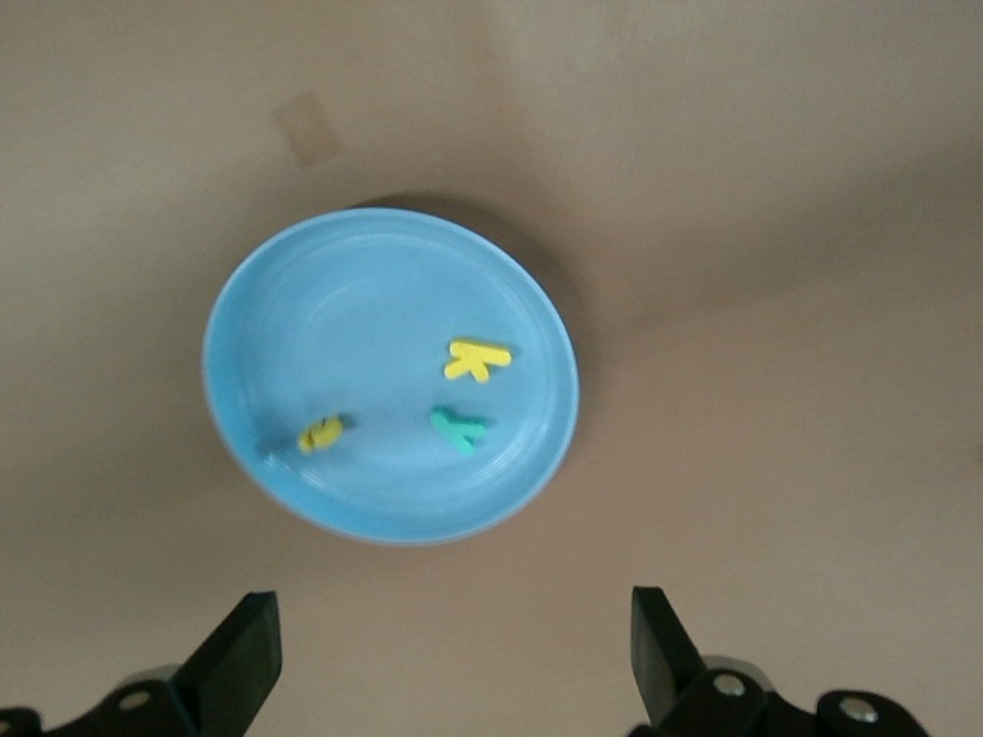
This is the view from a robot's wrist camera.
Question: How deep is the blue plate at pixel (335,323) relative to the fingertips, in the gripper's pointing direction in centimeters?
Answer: 15.9cm

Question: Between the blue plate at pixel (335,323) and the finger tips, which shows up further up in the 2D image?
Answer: the blue plate at pixel (335,323)

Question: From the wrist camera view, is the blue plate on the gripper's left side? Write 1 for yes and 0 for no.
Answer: 1

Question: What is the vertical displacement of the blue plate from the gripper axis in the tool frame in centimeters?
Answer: up by 7.6cm

